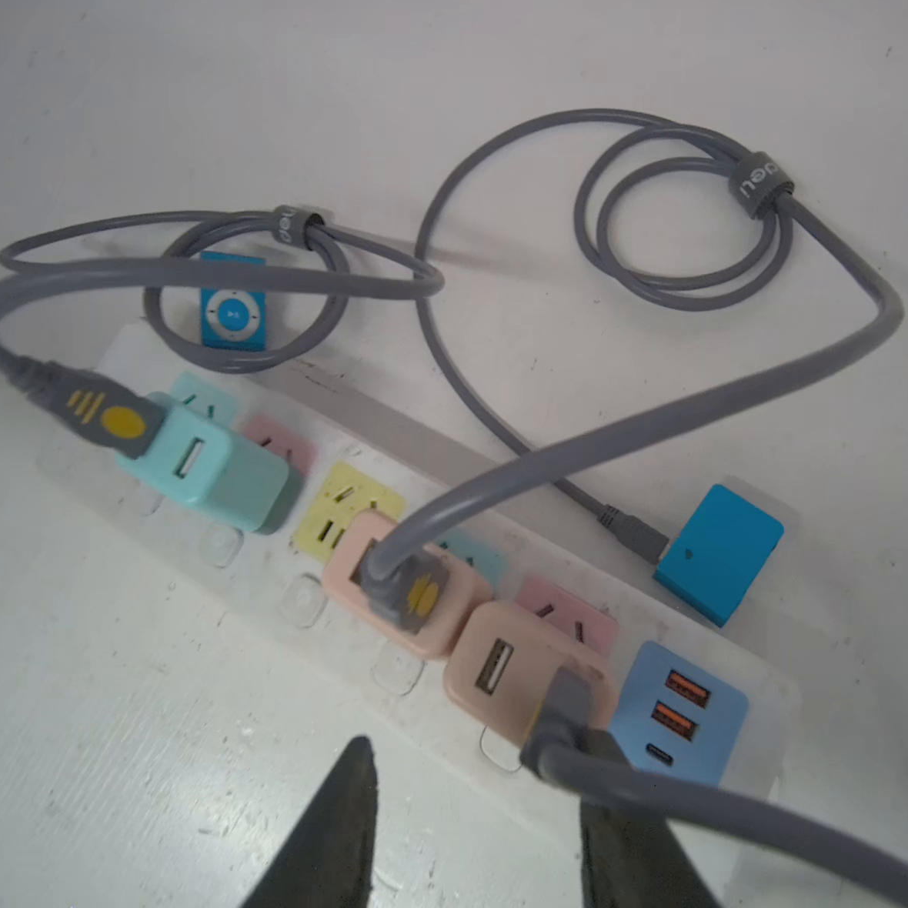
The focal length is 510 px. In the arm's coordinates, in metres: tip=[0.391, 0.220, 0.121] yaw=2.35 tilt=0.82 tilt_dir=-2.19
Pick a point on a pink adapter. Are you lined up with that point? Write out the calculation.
Pink adapter: at (504, 671)
Going straight down, the gripper lands at: (487, 741)
Offset right in the image ≈ 0.004 m
Offset up in the image ≈ 0.014 m
Image right, in the arm's axes = (cos(yaw), sin(yaw)) = (cos(2.35), sin(2.35)) = (-0.703, 0.711)
Image up, in the arm's axes = (-sin(yaw), cos(yaw)) = (-0.711, -0.703)
Move = offset right × image right + offset up × image up = 0.004 × (-0.703, 0.711) + 0.014 × (-0.711, -0.703) = (-0.013, -0.007) m
Target = tip + move = (0.391, 0.220) + (-0.013, -0.007) = (0.378, 0.213) m
Distance to move = √((-0.013)² + (-0.007)²) = 0.015 m
Lined up (within 0.02 m)? 0.015 < 0.02, so yes
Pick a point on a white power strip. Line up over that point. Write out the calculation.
White power strip: at (222, 545)
Going straight down, the gripper lands at: (487, 741)
Offset right in the image ≈ -0.101 m
Offset up in the image ≈ 0.054 m
Image right, in the arm's axes = (cos(yaw), sin(yaw)) = (cos(2.35), sin(2.35)) = (-0.703, 0.711)
Image up, in the arm's axes = (-sin(yaw), cos(yaw)) = (-0.711, -0.703)
Move = offset right × image right + offset up × image up = -0.101 × (-0.703, 0.711) + 0.054 × (-0.711, -0.703) = (0.033, -0.110) m
Target = tip + move = (0.391, 0.220) + (0.033, -0.110) = (0.424, 0.110) m
Distance to move = √(0.033² + (-0.110)²) = 0.115 m
Lined up to begin with (within 0.02 m)? 0.115 ≥ 0.02, so no
